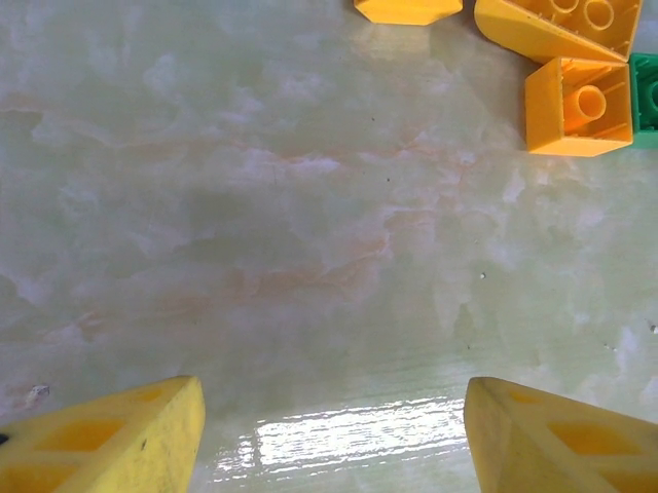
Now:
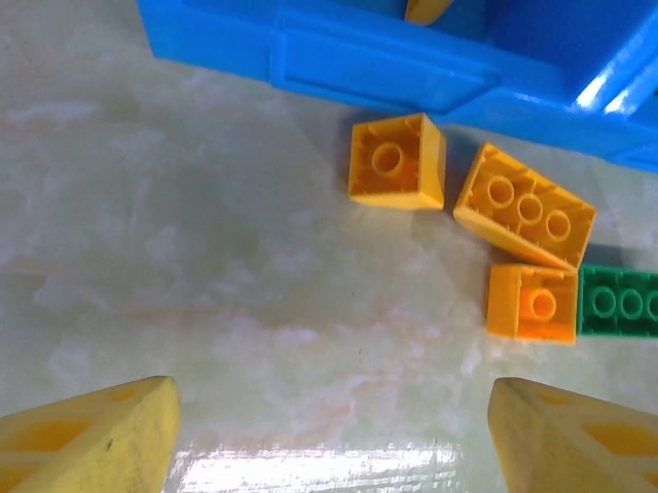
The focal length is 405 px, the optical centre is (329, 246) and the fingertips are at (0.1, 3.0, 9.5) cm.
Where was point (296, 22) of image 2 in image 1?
out of view
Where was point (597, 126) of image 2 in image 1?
out of view
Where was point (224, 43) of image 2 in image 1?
out of view
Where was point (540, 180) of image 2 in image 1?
out of view
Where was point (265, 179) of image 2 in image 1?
[262, 1]
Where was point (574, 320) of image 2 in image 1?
[629, 117]
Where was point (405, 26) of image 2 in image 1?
out of view
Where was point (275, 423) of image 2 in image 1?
[306, 259]
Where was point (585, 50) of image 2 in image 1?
out of view
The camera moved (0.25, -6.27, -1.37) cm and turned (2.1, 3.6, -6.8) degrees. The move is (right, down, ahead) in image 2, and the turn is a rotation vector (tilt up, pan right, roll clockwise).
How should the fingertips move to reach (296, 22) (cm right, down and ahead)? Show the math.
Same point in image 1: out of view, so can't triangulate
Depth ≈ 11.6 cm
Right of the camera = (x − centre x) × depth ÷ focal length = (296 − 329) × 11.6 ÷ 405 = -0.9 cm
Down from the camera = (y − centre y) × depth ÷ focal length = (22 − 246) × 11.6 ÷ 405 = -6.4 cm
Offset = (right, down, depth) − fingertips = (-0.9, -6.4, 11.6) − (0.1, 3.0, 9.5) = (-1.0, -9.4, 2.1) cm
Is that point where the fingertips would close? no
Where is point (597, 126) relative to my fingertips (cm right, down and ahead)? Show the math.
Same point in image 1: out of view, so can't triangulate
Depth ≈ 15.3 cm
Right of the camera ≈ 10.3 cm
Down from the camera ≈ -4.6 cm
Offset = (right, down, depth) − fingertips = (10.3, -4.6, 15.3) − (0.1, 3.0, 9.5) = (10.2, -7.6, 5.8) cm
Is that point where the fingertips would close? no
